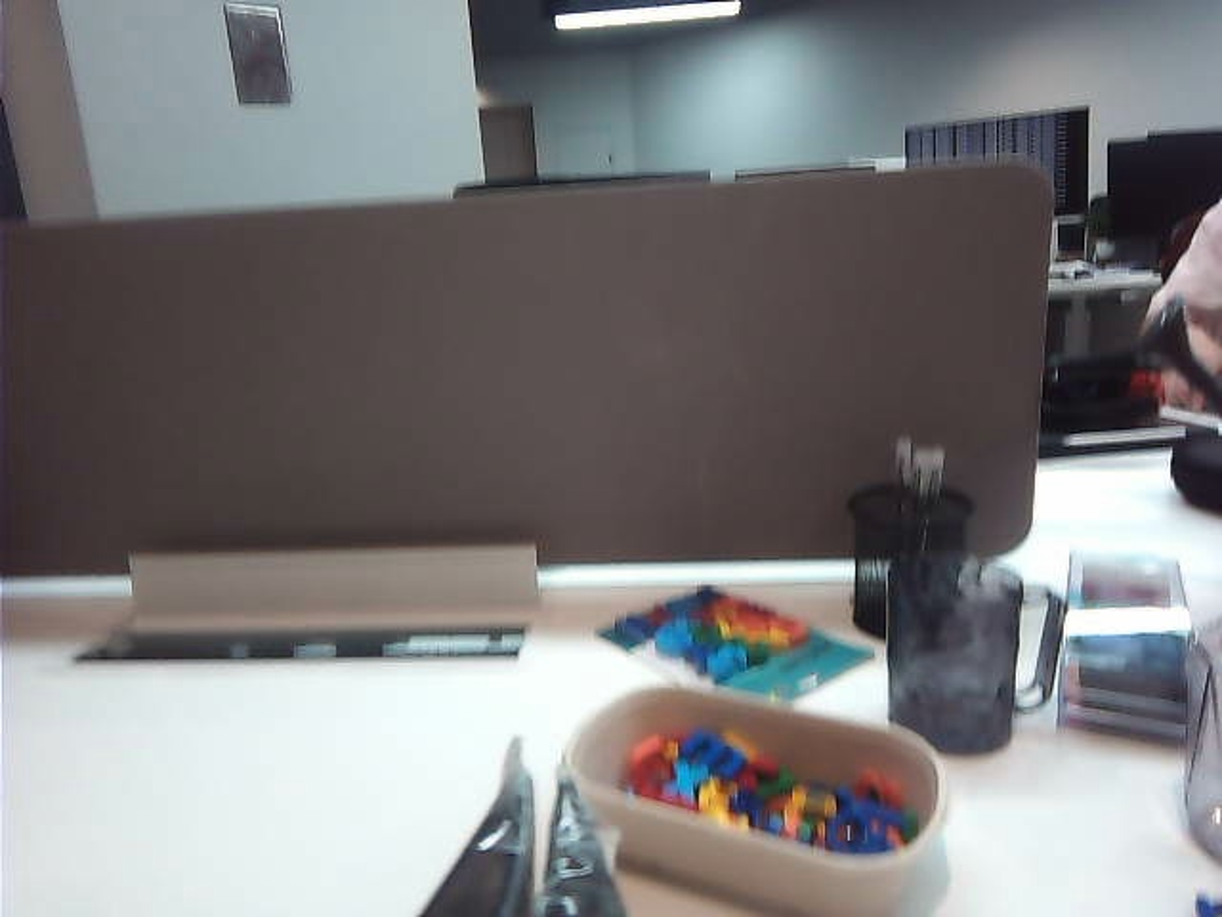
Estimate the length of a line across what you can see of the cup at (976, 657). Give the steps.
Physical size ≈ 11.4 cm
Edge pixels: (976, 560), (976, 751)
Size in the image = 751 − 560 = 191 px
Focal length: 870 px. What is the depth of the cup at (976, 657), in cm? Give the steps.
Distance = focal length × physical size ÷ size in the image = 870 × 11.4 ÷ 191 = 51.9 cm
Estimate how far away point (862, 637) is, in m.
0.671
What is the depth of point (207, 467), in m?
0.782
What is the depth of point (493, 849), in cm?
8.3
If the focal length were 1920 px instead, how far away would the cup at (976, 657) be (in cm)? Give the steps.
Distance = focal length × physical size ÷ size in the image = 1920 × 11.4 ÷ 191 = 114.6 cm
